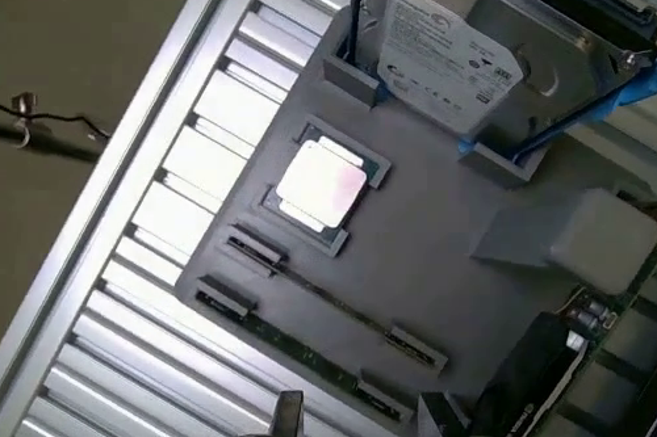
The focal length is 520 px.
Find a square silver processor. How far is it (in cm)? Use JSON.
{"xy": [319, 187], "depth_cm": 29.6}
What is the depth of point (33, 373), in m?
0.335
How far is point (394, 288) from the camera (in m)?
0.309
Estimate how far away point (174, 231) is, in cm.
32.5
